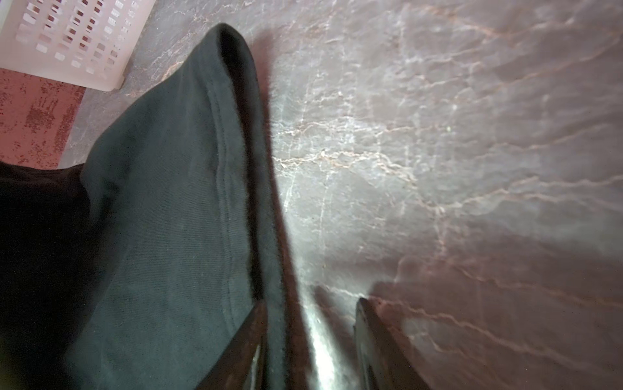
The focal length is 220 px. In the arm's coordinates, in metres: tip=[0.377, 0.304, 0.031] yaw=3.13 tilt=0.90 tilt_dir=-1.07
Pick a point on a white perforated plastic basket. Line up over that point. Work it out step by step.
White perforated plastic basket: at (70, 41)
Where the gripper would land: (323, 306)
Error right in the picture: about -0.267 m
Error up in the picture: about 0.239 m
Picture right, in the arm's axes = (cos(yaw), sin(yaw)) = (cos(3.13), sin(3.13)) = (-1.000, 0.012)
Picture up, in the arm's axes = (-sin(yaw), cos(yaw)) = (-0.012, -1.000)
Move = error right * picture right + error up * picture up = -0.267 * (-1.000, 0.012) + 0.239 * (-0.012, -1.000) = (0.264, -0.242) m
Goal = tip + move = (0.377, 0.304) + (0.264, -0.242) = (0.641, 0.062) m
Length of the move = sqrt(0.264^2 + (-0.242)^2) = 0.358 m
Lined up already (within 0.02 m)? 0.358 >= 0.02, so no
